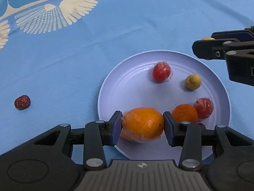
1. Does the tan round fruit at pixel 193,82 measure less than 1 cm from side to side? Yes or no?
no
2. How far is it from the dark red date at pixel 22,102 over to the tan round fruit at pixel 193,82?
29.6 cm
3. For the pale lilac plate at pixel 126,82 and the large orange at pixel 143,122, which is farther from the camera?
the pale lilac plate
